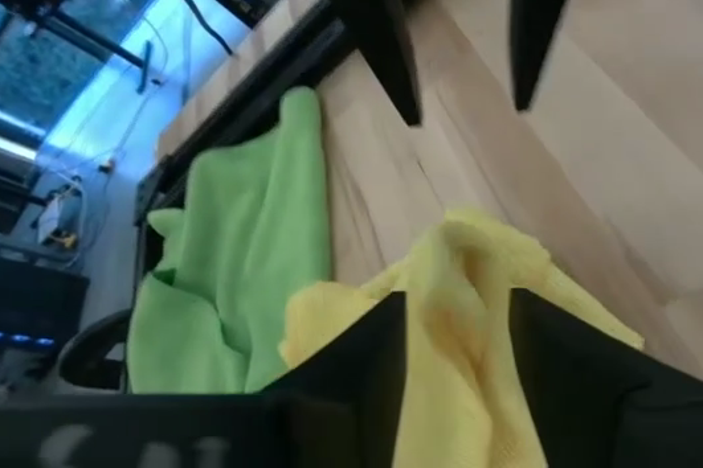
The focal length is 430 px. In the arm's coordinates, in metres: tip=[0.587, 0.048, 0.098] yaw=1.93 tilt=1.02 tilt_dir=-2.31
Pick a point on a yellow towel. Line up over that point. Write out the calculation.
Yellow towel: pixel (471, 261)
Spot straight below the gripper: (577, 371)
Offset right in the picture ≈ -0.012 m
Offset up in the picture ≈ 0.030 m
Picture right, in the arm's axes = (cos(yaw), sin(yaw)) = (cos(1.93), sin(1.93)) = (-0.352, 0.936)
Picture up, in the arm's axes = (-sin(yaw), cos(yaw)) = (-0.936, -0.352)
Move = offset right × picture right + offset up × picture up = -0.012 × (-0.352, 0.936) + 0.030 × (-0.936, -0.352) = (-0.024, -0.022) m
New position = tip + move = (0.587, 0.048) + (-0.024, -0.022) = (0.563, 0.026) m
Distance to move = √((-0.024)² + (-0.022)²) = 0.033 m
Lined up to begin with (within 0.02 m)? 0.033 ≥ 0.02, so no
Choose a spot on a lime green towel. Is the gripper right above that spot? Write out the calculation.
Lime green towel: pixel (248, 232)
Spot straight below the gripper: (577, 371)
Offset right in the picture ≈ -0.229 m
Offset up in the picture ≈ 0.133 m
Picture right, in the arm's axes = (cos(yaw), sin(yaw)) = (cos(1.93), sin(1.93)) = (-0.352, 0.936)
Picture up, in the arm's axes = (-sin(yaw), cos(yaw)) = (-0.936, -0.352)
Move = offset right × picture right + offset up × picture up = -0.229 × (-0.352, 0.936) + 0.133 × (-0.936, -0.352) = (-0.044, -0.261) m
New position = tip + move = (0.587, 0.048) + (-0.044, -0.261) = (0.543, -0.213) m
Distance to move = √((-0.044)² + (-0.261)²) = 0.265 m
Lined up (within 0.02 m)? 0.265 ≥ 0.02, so no
